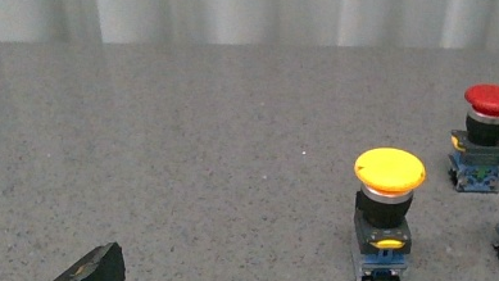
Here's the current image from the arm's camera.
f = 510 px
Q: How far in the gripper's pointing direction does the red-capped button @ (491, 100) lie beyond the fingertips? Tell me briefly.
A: 0.247 m in the pointing direction.
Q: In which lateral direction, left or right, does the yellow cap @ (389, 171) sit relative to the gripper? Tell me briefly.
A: The answer is right.
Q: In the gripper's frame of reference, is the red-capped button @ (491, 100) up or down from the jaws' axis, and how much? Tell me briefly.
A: Move the gripper 0.080 m down.
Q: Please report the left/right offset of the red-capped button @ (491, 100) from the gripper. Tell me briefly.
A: It comes to 0.140 m to the right.
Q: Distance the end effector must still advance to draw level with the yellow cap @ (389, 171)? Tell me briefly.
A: 0.156 m.
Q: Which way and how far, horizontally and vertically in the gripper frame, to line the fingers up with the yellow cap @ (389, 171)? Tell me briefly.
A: Shift 0.051 m to the right and 0.080 m down.
